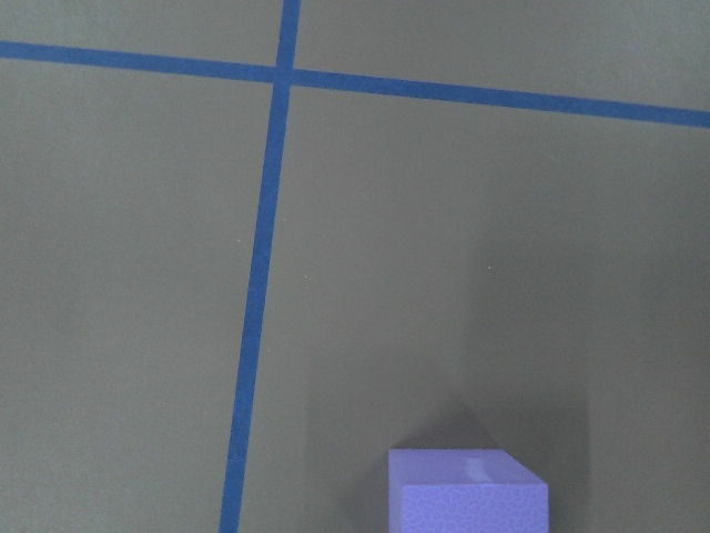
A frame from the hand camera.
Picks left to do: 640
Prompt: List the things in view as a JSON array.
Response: ["purple block", "blue lines", "grey surface"]

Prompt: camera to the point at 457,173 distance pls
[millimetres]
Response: 291 mm.

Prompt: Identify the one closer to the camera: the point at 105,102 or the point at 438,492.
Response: The point at 438,492.

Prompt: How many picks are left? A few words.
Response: 640 picks

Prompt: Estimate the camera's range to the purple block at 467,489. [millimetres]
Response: 217 mm.

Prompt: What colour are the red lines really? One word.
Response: Blue

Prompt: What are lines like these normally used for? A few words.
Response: Marking out areas

